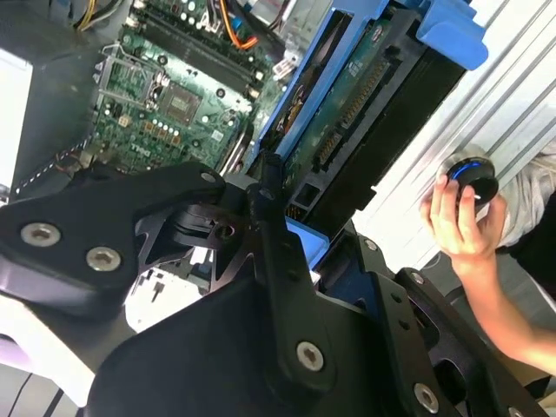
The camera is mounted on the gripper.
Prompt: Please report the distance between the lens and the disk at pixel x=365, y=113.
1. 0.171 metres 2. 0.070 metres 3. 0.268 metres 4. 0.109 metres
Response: 4

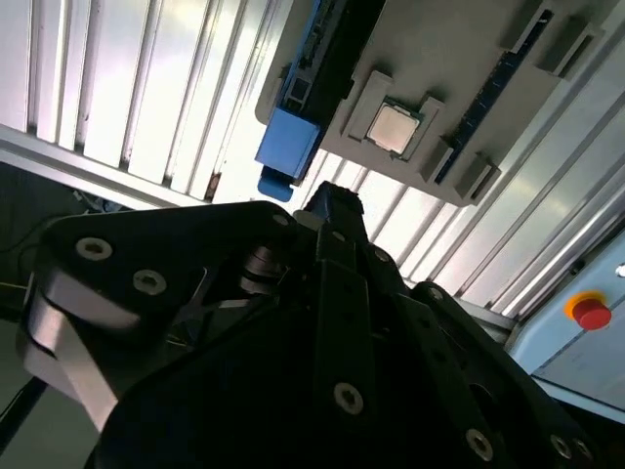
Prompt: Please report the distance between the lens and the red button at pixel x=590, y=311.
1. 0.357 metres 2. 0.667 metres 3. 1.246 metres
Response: 1

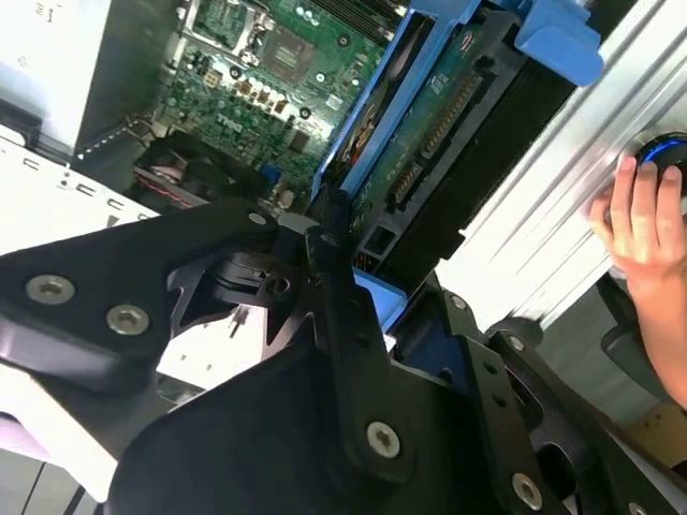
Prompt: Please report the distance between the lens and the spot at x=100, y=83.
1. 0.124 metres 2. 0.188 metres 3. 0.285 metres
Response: 3

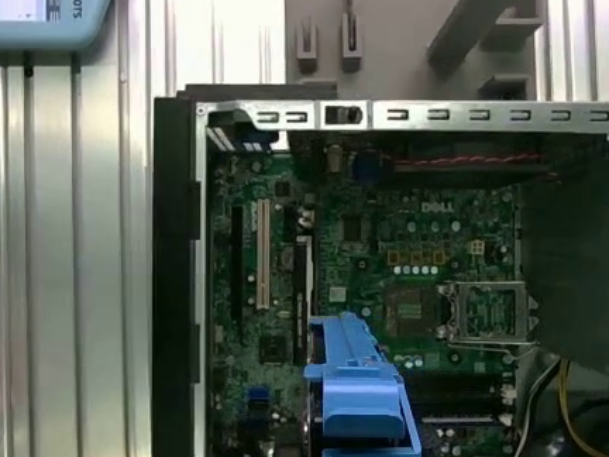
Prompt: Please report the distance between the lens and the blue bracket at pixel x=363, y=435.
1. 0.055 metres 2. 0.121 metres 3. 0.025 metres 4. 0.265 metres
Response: 2

